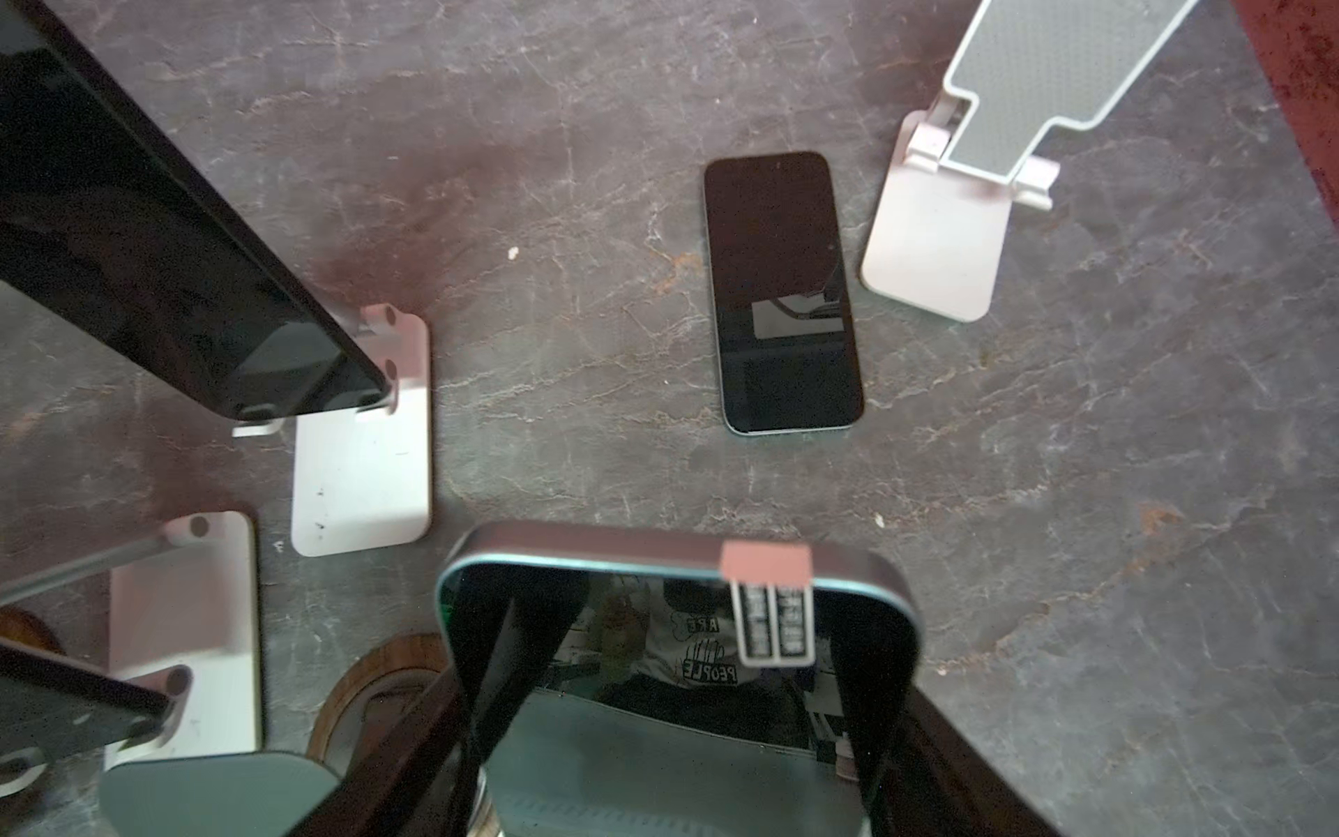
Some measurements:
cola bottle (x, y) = not in frame
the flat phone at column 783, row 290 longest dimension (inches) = 6
